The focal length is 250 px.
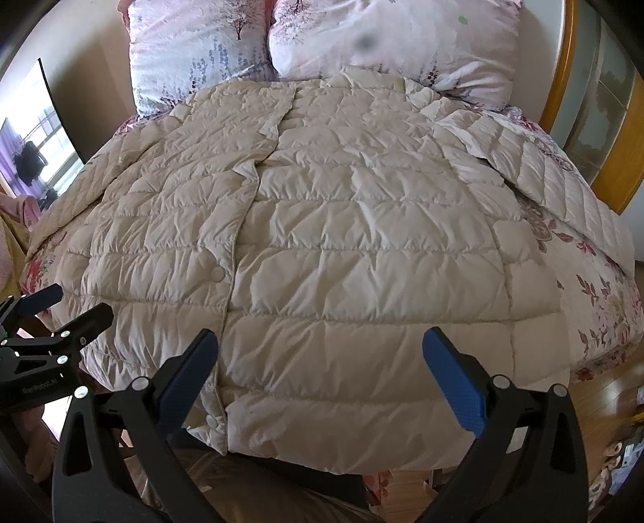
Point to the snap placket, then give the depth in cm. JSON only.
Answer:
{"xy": [217, 274], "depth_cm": 15.2}

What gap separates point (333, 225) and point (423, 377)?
111mm

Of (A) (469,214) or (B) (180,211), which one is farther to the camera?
(B) (180,211)

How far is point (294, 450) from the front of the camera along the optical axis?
102 mm

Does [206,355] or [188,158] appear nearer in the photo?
[206,355]

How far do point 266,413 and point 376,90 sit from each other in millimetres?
455

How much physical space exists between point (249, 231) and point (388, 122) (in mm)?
229

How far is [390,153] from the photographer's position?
215 millimetres

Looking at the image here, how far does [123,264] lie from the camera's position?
16.3 cm

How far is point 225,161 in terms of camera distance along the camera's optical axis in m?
0.22

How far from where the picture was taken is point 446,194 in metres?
0.18

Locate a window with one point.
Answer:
(60, 142)

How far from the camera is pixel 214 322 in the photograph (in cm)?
13.3

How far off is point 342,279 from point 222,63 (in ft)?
1.75

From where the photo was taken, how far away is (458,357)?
7.9 centimetres

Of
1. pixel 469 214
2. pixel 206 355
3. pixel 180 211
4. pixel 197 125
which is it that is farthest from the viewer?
pixel 197 125

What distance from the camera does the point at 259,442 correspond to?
0.343 ft

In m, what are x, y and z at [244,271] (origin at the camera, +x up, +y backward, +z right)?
(-0.006, -0.151, -0.048)

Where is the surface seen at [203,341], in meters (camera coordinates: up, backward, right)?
(-0.034, -0.093, -0.050)
